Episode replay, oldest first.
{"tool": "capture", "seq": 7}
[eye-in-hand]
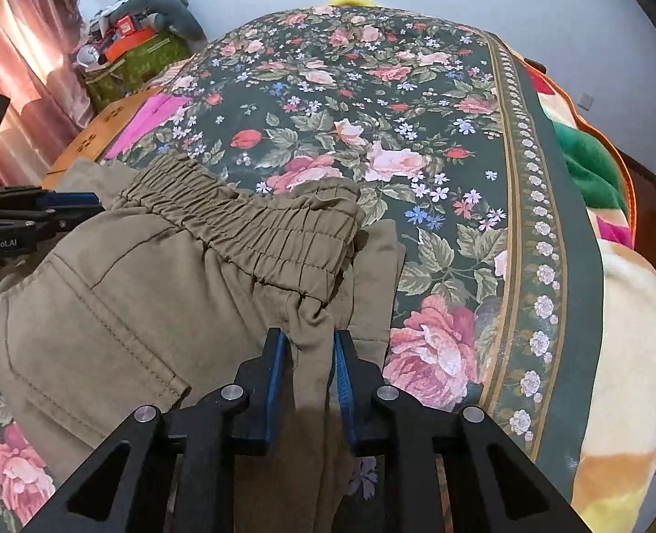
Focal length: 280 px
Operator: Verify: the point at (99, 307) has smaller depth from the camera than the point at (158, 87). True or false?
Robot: True.
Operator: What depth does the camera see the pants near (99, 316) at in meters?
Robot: Roughly 0.109 m.
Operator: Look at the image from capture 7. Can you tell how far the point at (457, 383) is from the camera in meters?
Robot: Roughly 0.107 m.
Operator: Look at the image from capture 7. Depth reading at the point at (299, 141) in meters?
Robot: Roughly 0.234 m.
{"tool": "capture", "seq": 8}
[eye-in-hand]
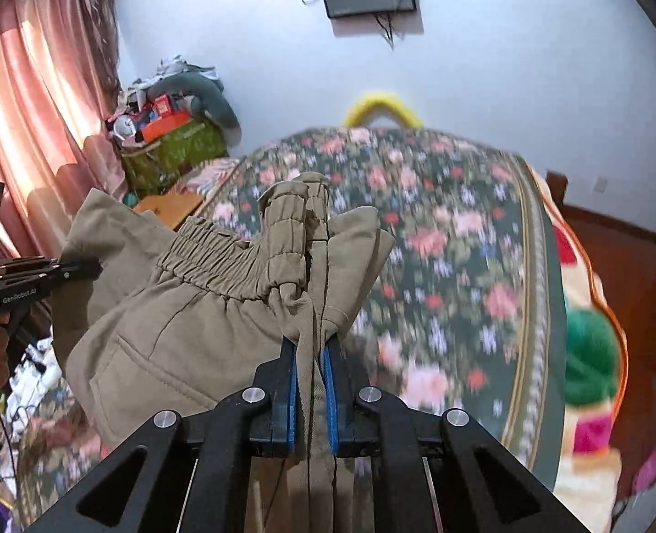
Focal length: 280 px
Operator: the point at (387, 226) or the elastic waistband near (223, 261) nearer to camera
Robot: The elastic waistband near (223, 261).
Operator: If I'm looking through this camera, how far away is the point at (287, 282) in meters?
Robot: Roughly 0.127 m.
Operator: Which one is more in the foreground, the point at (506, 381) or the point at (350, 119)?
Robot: The point at (506, 381).
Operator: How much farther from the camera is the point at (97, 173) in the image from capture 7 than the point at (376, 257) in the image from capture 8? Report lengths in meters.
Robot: 0.053 m.
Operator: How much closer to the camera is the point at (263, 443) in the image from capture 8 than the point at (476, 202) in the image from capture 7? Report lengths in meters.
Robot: 0.107 m.
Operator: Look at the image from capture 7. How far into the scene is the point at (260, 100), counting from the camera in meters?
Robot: Roughly 0.250 m.
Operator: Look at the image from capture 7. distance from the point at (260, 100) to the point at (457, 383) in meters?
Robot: Roughly 0.290 m.
